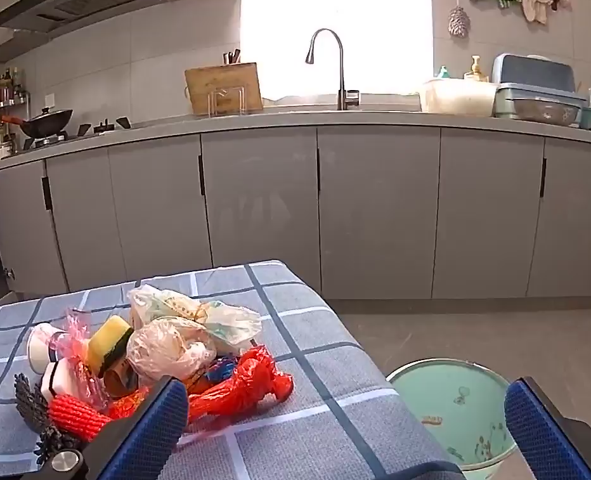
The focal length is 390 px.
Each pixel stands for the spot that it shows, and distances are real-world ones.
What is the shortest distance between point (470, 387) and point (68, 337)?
578 millimetres

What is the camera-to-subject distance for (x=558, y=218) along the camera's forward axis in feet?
4.097

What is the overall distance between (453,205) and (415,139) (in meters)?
0.272

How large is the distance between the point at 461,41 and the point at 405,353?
1463 mm

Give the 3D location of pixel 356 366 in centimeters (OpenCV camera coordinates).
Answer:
(6.6, 14.1, 41.7)

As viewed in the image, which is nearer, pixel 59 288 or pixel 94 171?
pixel 94 171

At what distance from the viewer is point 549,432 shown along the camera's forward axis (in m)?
0.072

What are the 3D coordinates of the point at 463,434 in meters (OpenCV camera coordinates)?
(0.281, 0.330, 0.563)

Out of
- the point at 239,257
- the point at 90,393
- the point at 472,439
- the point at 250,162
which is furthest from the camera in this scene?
the point at 239,257

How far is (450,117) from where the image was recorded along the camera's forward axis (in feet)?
3.963

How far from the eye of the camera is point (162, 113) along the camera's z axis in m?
1.921

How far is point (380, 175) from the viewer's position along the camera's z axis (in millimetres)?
1320

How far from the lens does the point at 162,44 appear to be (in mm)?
1821

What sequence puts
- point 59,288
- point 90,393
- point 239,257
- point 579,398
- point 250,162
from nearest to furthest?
point 90,393 < point 579,398 < point 250,162 < point 239,257 < point 59,288

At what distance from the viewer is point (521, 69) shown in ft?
4.593

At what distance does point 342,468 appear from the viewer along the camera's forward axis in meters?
0.278

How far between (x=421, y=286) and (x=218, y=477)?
127.0 centimetres

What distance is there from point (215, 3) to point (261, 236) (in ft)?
4.169

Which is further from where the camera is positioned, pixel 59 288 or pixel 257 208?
pixel 59 288

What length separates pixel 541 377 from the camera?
1.010 meters

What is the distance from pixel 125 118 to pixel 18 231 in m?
0.782

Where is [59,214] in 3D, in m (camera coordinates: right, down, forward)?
(-1.086, -0.135, 1.561)

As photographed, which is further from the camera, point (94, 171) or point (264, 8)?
point (264, 8)
